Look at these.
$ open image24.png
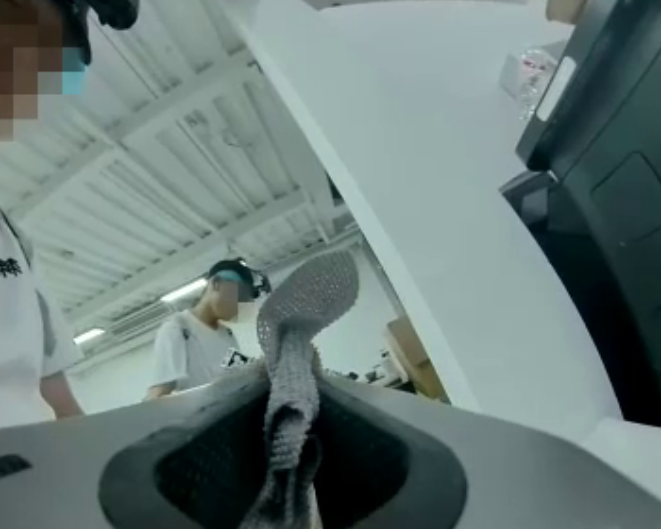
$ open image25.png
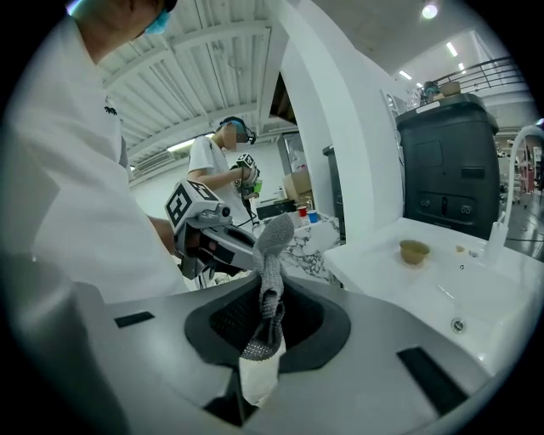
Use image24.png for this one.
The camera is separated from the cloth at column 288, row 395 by 0.09 m.
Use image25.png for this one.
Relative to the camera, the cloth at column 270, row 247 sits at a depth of 0.11 m.
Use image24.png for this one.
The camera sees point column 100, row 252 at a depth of 2.38 m.
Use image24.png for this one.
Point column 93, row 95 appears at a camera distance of 1.17 m.
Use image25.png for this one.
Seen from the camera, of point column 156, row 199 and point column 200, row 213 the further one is point column 156, row 199.
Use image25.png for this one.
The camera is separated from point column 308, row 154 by 1.31 m.
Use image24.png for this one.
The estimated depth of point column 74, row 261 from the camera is 2.26 m.
